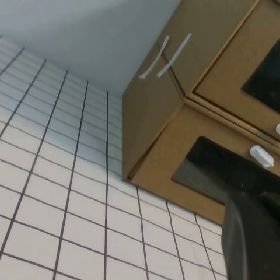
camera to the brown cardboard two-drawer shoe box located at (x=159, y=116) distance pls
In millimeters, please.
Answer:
410mm.
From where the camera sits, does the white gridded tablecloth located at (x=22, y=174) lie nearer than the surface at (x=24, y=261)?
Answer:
No.
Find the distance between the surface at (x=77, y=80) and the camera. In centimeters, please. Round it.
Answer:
59cm.
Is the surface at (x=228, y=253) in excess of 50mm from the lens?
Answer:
Yes.
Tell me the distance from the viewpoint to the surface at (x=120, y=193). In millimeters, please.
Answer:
376mm.
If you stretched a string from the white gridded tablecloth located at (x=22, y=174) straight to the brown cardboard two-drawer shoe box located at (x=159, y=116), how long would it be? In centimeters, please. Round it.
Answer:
17cm.
